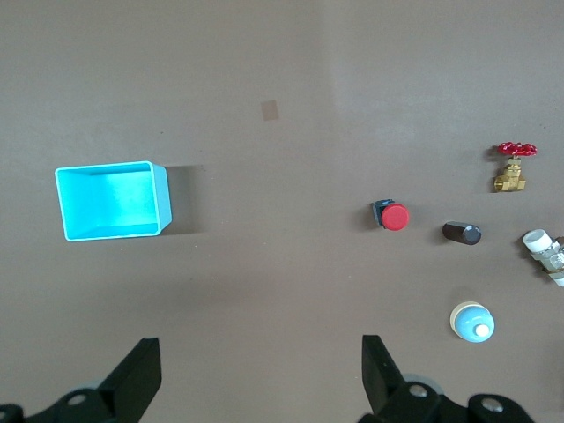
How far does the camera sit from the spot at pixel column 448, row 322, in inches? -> approx. 22.6in
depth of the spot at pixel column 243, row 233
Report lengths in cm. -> approx. 56.3cm
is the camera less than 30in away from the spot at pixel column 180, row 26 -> yes
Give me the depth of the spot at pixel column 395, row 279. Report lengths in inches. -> approx. 22.3in
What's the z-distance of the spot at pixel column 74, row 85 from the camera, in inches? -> approx. 21.2in
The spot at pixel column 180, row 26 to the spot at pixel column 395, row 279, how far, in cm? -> approx. 52.8cm
